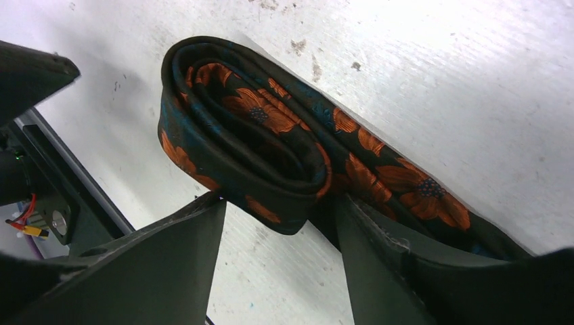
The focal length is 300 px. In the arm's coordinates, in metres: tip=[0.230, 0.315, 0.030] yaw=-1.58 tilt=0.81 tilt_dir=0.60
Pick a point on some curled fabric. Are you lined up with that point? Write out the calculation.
Curled fabric: at (266, 142)
Going straight down, the gripper lands at: (278, 198)
Gap right in the image ≈ -0.004 m
Gap up in the image ≈ 0.029 m
Image right, in the arm's axes = (cos(yaw), sin(yaw)) = (cos(-1.58), sin(-1.58)) = (-0.009, -1.000)
Image up, in the arm's axes = (-sin(yaw), cos(yaw)) = (1.000, -0.009)
Move = gap right * image right + gap up * image up = -0.004 * (-0.009, -1.000) + 0.029 * (1.000, -0.009) = (0.029, 0.004) m
New position = tip + move = (0.230, 0.315) + (0.029, 0.004) = (0.259, 0.319) m
Length of the move = sqrt(0.029^2 + 0.004^2) = 0.029 m
Lined up (within 0.02 m)? 0.029 >= 0.02, so no
